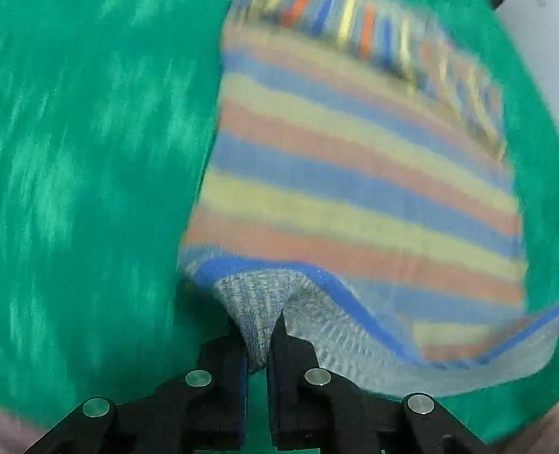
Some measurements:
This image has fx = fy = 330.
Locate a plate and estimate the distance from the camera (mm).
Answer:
There isn't a plate in this view.
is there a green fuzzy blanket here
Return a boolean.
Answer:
True
